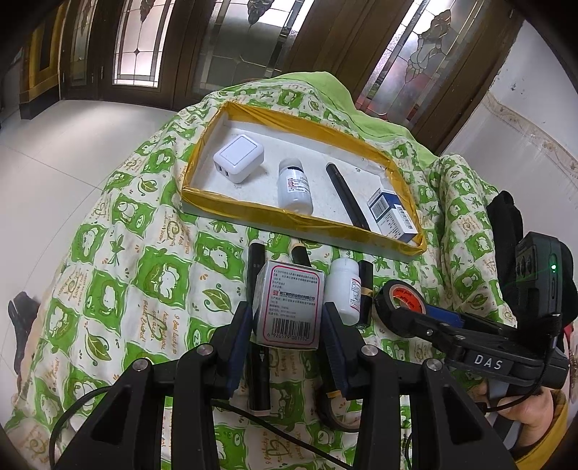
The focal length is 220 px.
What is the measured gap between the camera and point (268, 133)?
30.8 cm

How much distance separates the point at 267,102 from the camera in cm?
34.7

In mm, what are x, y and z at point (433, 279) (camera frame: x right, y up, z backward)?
(222, -45, -278)

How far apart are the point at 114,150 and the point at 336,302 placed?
1239mm

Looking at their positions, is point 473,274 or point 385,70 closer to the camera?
point 473,274

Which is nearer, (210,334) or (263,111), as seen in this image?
(210,334)

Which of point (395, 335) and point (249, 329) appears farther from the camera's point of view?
point (395, 335)

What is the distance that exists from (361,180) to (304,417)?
33.8cm

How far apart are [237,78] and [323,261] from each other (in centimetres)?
126.3

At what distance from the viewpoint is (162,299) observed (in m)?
0.142

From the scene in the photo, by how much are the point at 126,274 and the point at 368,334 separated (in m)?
0.220

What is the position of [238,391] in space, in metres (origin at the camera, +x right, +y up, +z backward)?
(-0.034, -0.102, -0.134)

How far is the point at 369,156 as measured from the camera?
339 mm

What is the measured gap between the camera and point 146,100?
106.8cm

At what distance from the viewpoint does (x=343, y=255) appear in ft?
0.805

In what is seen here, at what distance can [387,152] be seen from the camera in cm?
40.9

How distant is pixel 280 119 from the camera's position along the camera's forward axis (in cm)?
29.1
